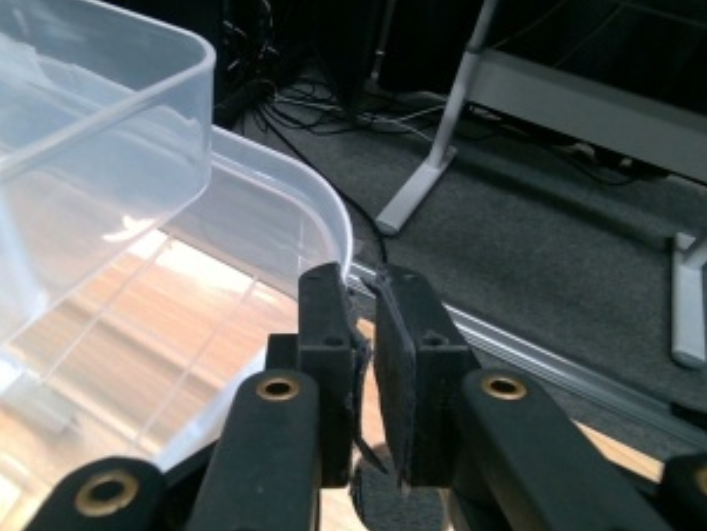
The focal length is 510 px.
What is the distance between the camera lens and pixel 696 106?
1.575 m

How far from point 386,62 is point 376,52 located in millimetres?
49

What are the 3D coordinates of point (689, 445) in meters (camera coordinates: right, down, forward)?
(0.687, 0.370, 1.092)

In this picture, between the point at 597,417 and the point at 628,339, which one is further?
the point at 628,339

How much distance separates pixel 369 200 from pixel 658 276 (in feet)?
2.666

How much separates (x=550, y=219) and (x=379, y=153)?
549 millimetres

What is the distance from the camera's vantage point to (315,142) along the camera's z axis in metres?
1.620

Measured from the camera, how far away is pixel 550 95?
136.6 cm

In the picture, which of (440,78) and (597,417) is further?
(440,78)

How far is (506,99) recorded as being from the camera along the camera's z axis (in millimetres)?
1422

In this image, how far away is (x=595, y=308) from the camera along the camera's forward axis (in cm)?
131.9

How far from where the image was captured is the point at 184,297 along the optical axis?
285 mm

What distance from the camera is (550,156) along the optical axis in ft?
5.868

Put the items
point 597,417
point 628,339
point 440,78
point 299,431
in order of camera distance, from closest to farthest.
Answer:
point 299,431, point 597,417, point 628,339, point 440,78

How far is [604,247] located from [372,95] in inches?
36.21

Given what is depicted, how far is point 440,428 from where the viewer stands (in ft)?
0.263

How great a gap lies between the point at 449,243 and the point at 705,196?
99.3 cm

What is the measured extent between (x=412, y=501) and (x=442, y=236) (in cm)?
120.3

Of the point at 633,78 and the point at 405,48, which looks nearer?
the point at 633,78

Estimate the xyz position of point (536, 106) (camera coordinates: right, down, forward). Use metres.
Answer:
(0.486, -0.424, 1.404)

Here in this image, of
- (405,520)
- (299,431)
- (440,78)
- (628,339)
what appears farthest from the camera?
(440,78)

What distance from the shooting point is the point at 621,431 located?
1.090 m

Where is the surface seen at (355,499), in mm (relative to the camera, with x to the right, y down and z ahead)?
(1, 106, 231)
